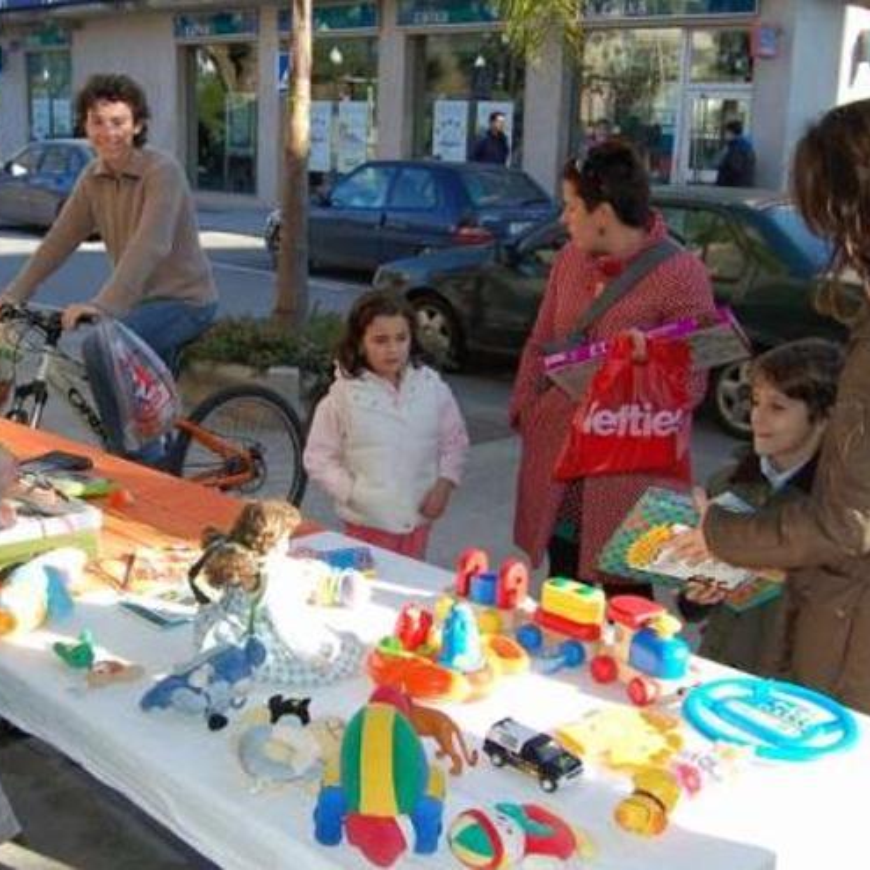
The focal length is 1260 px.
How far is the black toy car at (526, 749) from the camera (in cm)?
196.3
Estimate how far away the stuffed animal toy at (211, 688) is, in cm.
216.6
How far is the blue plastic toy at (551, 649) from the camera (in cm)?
242.6
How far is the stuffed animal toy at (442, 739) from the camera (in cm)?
200.6
